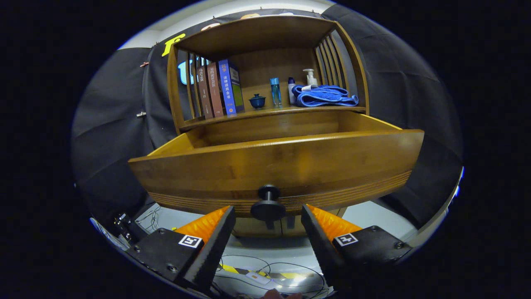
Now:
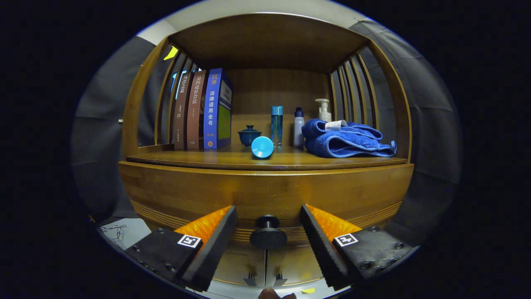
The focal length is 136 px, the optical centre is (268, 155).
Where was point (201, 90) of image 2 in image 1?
[216, 76]
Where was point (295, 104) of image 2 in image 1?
[287, 75]
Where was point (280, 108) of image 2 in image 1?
[276, 79]
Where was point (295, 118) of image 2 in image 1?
[289, 85]
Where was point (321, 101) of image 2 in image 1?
[307, 71]
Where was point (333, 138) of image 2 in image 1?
[304, 96]
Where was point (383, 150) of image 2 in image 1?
[346, 101]
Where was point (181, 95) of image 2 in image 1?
[202, 82]
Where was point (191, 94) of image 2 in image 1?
[210, 81]
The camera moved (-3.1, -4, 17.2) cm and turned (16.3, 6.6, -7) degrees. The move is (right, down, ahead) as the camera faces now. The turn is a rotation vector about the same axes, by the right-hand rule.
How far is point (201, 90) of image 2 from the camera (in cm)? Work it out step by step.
Same point in image 1: (216, 76)
Lens distortion: too large to triangulate
Depth: about 30.0 cm
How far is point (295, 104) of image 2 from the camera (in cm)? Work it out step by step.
Same point in image 1: (287, 75)
Lens distortion: too large to triangulate
Depth: about 48.3 cm
